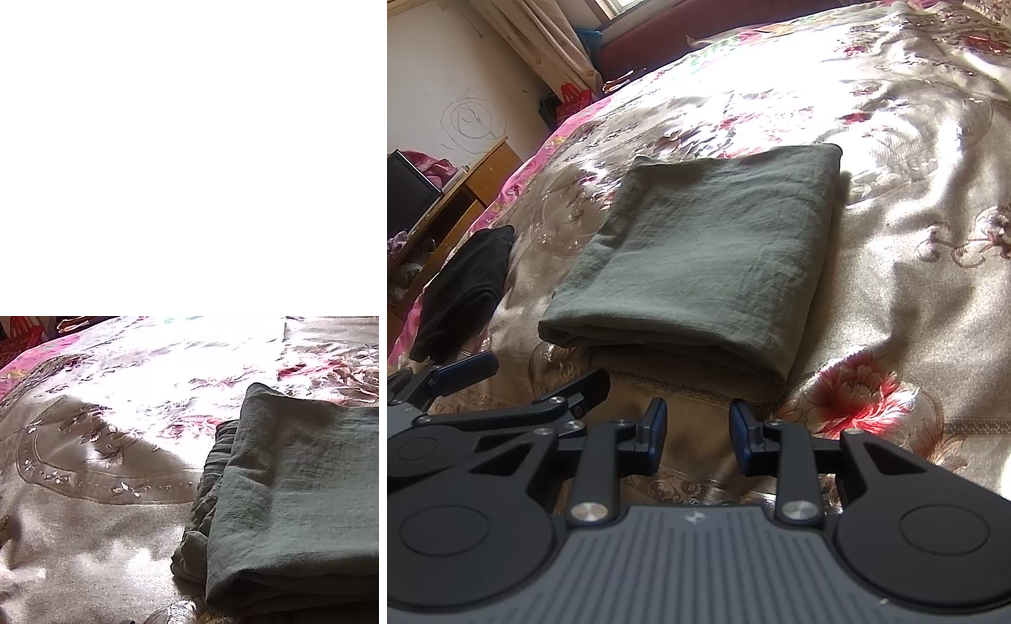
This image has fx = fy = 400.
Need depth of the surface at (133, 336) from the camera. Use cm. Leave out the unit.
95.8
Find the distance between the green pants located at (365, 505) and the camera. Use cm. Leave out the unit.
20.7
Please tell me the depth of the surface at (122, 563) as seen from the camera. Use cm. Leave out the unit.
27.2
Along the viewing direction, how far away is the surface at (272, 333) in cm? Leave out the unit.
66.0
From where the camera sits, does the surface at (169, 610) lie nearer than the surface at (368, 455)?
Yes
